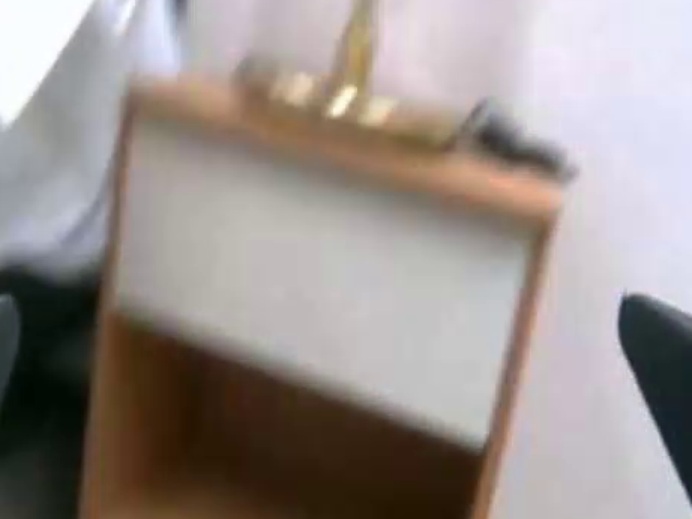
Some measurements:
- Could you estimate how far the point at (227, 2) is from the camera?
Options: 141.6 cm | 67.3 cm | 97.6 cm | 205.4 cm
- 97.6 cm
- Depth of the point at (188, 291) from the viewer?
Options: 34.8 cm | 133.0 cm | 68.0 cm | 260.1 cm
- 68.0 cm
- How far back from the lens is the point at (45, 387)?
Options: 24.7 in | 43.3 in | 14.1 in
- 43.3 in
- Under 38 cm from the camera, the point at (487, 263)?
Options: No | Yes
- No
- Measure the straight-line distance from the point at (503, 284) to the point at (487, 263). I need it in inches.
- 0.7 in
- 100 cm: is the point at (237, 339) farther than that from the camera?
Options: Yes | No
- No
